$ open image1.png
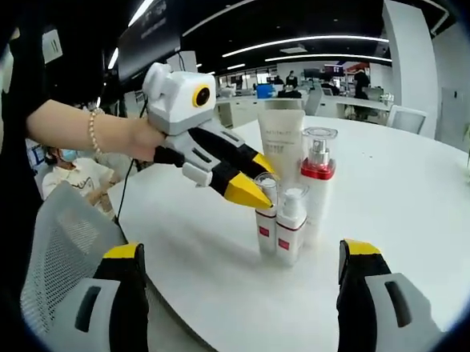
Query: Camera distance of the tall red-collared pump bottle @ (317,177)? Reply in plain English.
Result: It's about 0.17 m away.
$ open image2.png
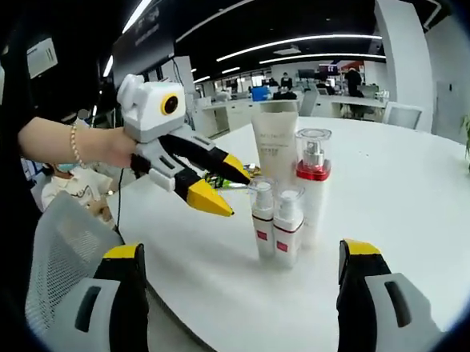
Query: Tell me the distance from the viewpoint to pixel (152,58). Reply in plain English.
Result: The depth is 0.55 m.
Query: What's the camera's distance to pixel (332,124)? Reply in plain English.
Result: About 0.78 m.
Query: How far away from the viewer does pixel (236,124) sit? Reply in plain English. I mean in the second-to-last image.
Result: Estimated at 3.13 m.
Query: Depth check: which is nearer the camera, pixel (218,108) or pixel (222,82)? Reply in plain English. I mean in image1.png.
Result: pixel (218,108)
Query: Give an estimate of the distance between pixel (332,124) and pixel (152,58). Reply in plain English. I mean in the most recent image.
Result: Around 0.96 m, point to point.
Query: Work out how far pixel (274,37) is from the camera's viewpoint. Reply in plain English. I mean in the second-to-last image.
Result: It's about 3.61 m away.
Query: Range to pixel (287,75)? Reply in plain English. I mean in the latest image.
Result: 4.85 m from the camera.
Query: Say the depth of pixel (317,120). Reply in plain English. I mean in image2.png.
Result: 0.90 m from the camera.
